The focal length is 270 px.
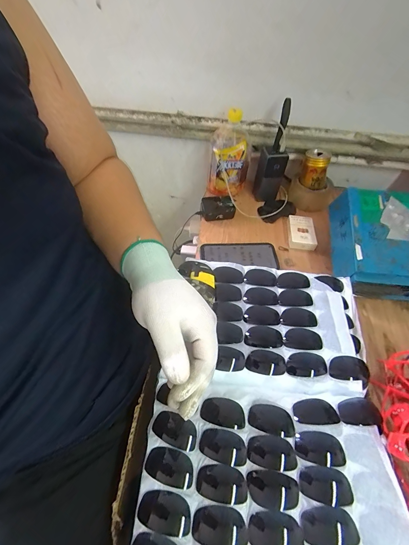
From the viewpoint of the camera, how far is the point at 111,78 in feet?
1.939

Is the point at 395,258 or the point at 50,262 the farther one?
the point at 395,258

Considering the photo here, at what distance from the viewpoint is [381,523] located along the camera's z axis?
279 mm

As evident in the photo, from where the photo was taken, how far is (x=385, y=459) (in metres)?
0.312

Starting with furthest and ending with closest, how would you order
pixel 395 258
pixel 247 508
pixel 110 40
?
pixel 110 40 > pixel 395 258 > pixel 247 508

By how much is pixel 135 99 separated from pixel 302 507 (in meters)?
0.770

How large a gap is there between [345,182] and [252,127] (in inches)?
12.16

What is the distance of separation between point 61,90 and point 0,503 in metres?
0.441

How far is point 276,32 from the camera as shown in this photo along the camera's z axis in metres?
0.517

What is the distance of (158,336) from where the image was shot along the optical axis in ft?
0.760

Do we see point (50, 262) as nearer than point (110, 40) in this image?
Yes

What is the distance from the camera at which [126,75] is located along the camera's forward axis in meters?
0.583

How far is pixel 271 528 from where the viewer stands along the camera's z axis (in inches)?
11.60

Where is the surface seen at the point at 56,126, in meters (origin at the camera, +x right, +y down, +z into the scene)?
(-0.137, -0.135, 0.249)

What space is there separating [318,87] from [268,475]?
2.238 ft

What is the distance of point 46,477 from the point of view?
319mm

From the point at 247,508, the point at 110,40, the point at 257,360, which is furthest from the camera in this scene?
the point at 110,40

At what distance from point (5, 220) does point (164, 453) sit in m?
0.305

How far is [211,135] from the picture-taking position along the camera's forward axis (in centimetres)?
63.7

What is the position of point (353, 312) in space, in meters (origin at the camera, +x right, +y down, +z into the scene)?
(0.241, 0.064, 0.435)

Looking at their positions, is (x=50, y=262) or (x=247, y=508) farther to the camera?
(x=247, y=508)

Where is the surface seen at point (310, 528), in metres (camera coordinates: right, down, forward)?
(0.116, 0.280, 0.294)

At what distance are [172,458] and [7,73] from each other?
1.313 feet
